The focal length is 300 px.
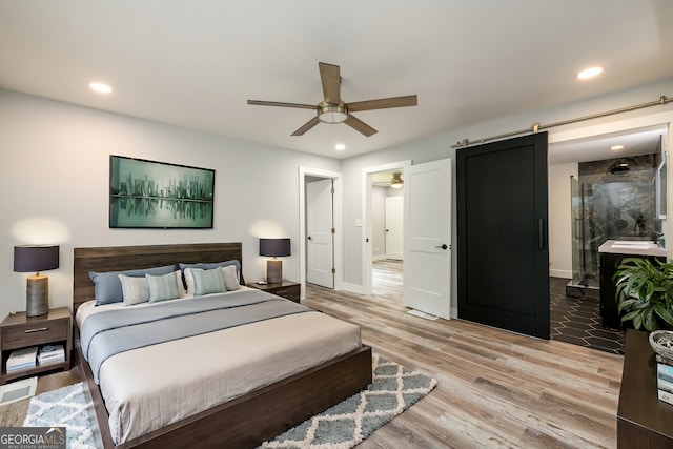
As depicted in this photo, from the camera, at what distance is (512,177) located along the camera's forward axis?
3.53 meters

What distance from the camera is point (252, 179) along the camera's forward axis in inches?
179

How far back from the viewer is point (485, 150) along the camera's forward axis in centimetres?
375

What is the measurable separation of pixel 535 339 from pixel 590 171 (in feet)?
14.6

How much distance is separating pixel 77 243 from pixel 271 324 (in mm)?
2434

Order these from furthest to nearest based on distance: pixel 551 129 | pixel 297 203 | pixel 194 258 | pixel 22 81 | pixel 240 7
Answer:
pixel 297 203 > pixel 194 258 > pixel 551 129 > pixel 22 81 > pixel 240 7

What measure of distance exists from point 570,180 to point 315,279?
561 centimetres

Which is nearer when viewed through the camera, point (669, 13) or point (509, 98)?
point (669, 13)

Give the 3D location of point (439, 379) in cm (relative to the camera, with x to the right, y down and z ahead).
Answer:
(86, 130, 253)

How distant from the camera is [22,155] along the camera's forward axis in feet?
9.48

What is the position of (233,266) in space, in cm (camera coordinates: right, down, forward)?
(-127, 52, 375)

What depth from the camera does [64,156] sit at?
309 centimetres

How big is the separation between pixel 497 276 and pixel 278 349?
291 centimetres

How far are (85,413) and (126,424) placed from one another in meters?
1.08

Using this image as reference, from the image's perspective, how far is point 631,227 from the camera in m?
5.39

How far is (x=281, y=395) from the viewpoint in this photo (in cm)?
187

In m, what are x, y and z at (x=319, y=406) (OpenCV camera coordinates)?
(-0.12, 1.25, 2.07)

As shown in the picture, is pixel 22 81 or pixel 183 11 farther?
pixel 22 81

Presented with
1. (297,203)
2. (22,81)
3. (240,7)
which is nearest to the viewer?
(240,7)

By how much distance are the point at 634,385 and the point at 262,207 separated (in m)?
4.23

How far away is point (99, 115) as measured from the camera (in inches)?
129

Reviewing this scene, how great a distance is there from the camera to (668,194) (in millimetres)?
2723
